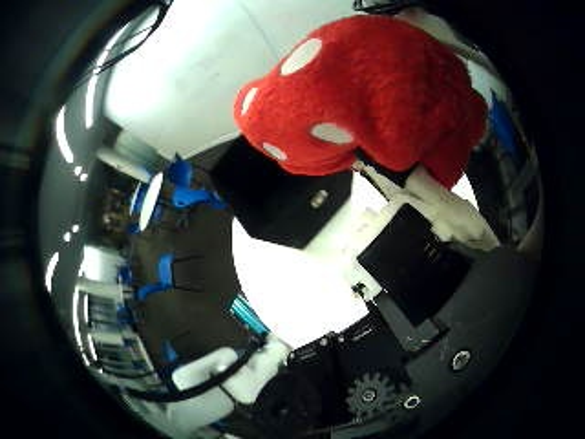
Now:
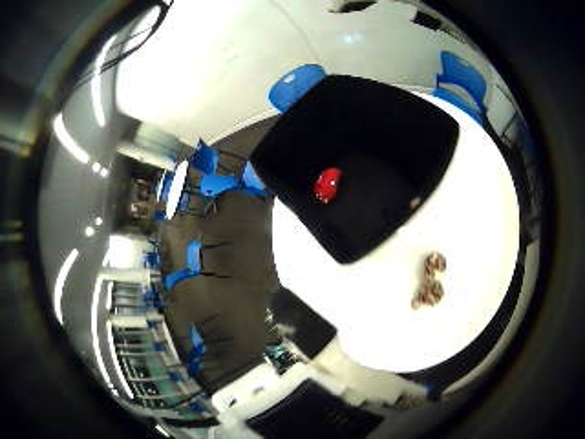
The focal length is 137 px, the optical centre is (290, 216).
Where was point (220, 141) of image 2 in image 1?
[194, 156]
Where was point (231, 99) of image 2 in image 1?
[209, 115]
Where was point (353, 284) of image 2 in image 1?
[297, 278]
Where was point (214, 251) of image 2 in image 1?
[185, 265]
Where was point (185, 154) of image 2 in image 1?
[160, 167]
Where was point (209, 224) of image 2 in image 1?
[180, 237]
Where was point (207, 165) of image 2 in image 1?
[181, 179]
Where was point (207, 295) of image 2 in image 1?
[179, 311]
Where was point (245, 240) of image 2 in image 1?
[215, 254]
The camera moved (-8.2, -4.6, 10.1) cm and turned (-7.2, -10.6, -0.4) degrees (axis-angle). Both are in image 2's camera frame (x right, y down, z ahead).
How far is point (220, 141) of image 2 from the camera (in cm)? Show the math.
Same point in image 1: (194, 156)
Lens distortion: too large to triangulate
Depth ≈ 321.4 cm
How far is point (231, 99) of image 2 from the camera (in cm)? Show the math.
Same point in image 1: (209, 115)
Lens distortion: too large to triangulate
Depth ≈ 191.8 cm
